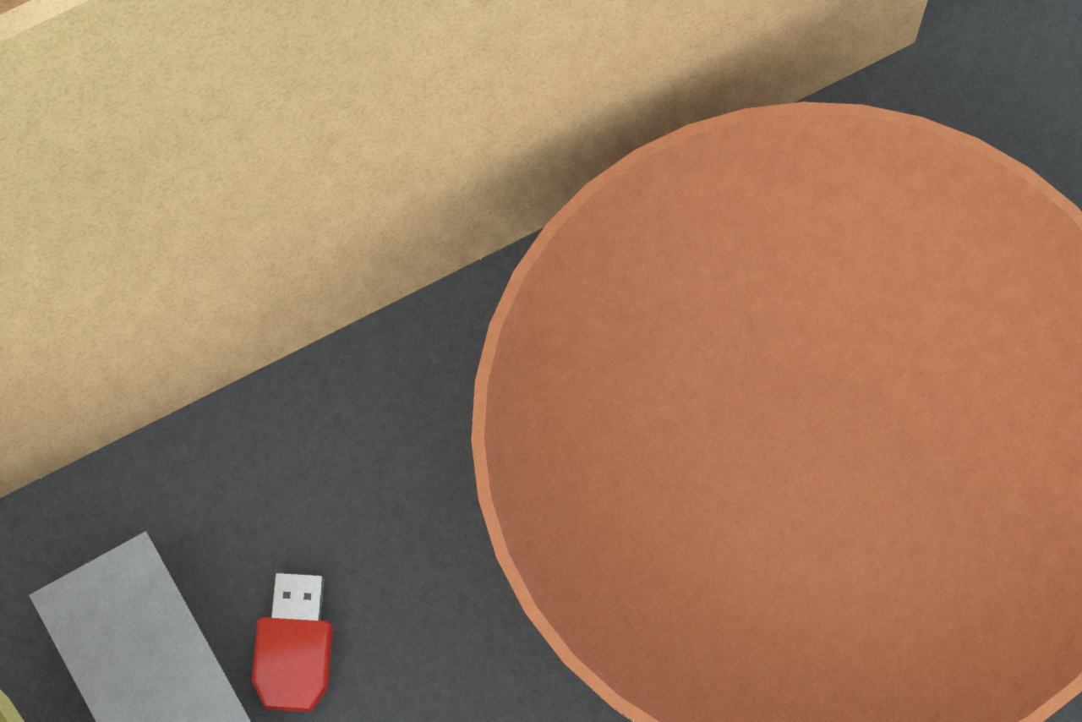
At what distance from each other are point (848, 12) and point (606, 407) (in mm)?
118

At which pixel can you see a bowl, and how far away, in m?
(797,426), 0.665 m

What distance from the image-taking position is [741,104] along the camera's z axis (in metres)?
0.680

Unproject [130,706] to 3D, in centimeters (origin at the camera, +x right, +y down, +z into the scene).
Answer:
(-10.0, 8.4, 62.9)

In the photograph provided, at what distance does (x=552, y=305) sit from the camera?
2.098 feet

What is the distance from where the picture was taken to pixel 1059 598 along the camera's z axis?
2.063 feet

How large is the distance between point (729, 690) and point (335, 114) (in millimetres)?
177

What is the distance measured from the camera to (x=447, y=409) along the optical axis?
67.1cm

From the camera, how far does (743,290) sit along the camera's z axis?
66.9cm

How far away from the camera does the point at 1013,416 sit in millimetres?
657

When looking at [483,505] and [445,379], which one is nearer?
[483,505]

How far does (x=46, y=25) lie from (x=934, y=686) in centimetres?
28.4

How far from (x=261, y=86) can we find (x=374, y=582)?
6.68 inches

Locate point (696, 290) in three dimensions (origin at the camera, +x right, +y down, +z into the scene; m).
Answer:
(0.040, -0.018, 0.666)

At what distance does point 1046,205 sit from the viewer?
62.9 cm

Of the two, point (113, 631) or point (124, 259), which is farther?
point (113, 631)

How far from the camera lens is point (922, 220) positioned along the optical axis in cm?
65.5
